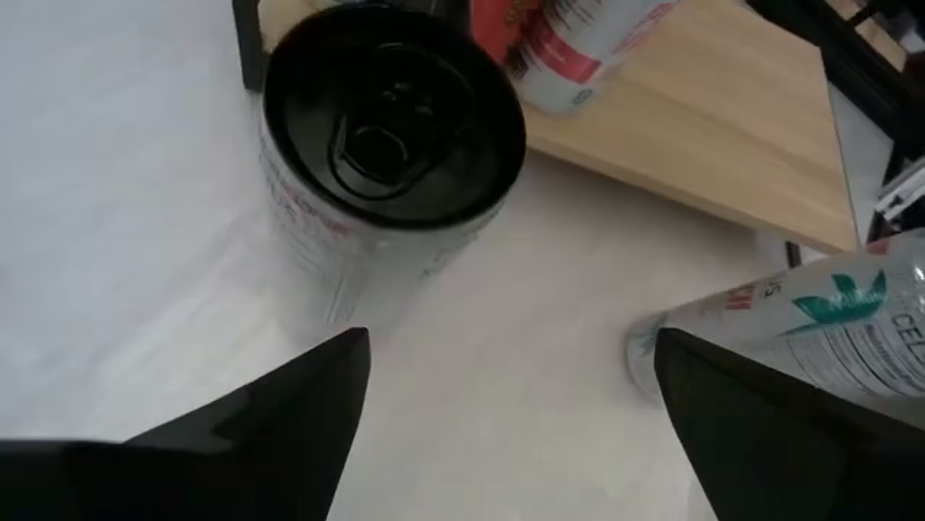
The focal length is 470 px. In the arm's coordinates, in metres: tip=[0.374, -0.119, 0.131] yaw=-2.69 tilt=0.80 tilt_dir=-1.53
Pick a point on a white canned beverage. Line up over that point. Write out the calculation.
White canned beverage: pixel (583, 36)
Where the gripper would land: (381, 399)
Error right in the picture ≈ 0.056 m
Error up in the picture ≈ 0.148 m
Picture right, in the arm's axes = (cos(yaw), sin(yaw)) = (cos(-2.69), sin(-2.69)) = (-0.900, -0.436)
Picture up, in the arm's axes = (-sin(yaw), cos(yaw)) = (0.436, -0.900)
Move = error right × picture right + error up × picture up = 0.056 × (-0.900, -0.436) + 0.148 × (0.436, -0.900) = (0.014, -0.158) m
Target = tip + move = (0.374, -0.119) + (0.014, -0.158) = (0.388, -0.277) m
Length of the move = √(0.014² + (-0.158)²) = 0.159 m
Lined up before the move (within 0.02 m)? 0.159 ≥ 0.02, so no
